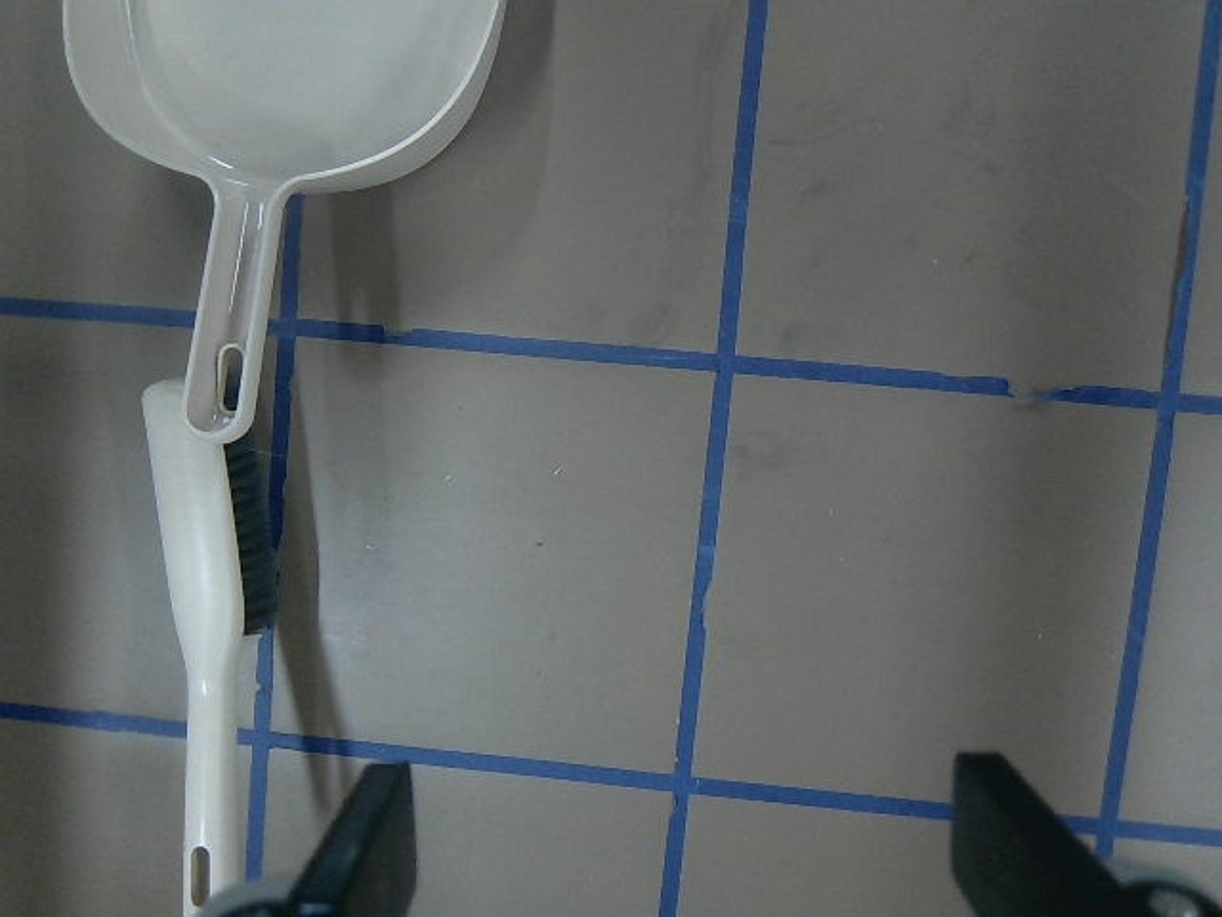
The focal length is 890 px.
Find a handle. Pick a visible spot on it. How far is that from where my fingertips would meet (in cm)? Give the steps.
Where the fingertips would meet: at (680, 780), depth ≈ 16.0 cm
Handle: at (249, 211), depth ≈ 42.4 cm
Ahead = object depth − fingertip depth = 42.4 − 16.0 = 26.4 cm
Right of the fingertips ≈ -18.6 cm
Down from the fingertips ≈ -17.7 cm
Distance = √(ahead² + right² + down²) = √(26.4² + (-18.6)² + (-17.7)²) = 36.8 cm
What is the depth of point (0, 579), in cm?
51.7
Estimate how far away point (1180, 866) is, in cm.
49.2
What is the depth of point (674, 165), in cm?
47.7
